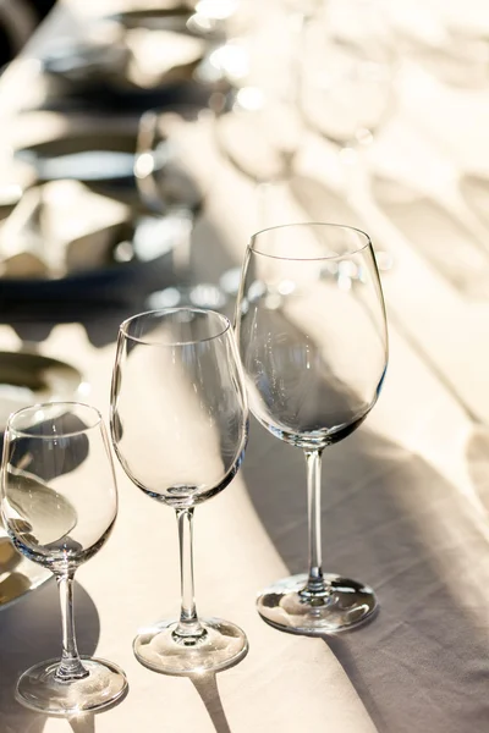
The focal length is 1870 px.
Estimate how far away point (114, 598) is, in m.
1.148
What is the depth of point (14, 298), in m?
1.599
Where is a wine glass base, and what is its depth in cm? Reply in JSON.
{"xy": [317, 610], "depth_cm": 113.4}
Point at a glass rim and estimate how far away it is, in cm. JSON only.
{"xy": [312, 225], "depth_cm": 111.6}
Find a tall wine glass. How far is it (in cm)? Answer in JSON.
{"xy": [313, 381], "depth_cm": 111.8}
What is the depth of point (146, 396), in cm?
103.2
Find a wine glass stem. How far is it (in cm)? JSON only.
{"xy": [314, 524], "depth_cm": 114.2}
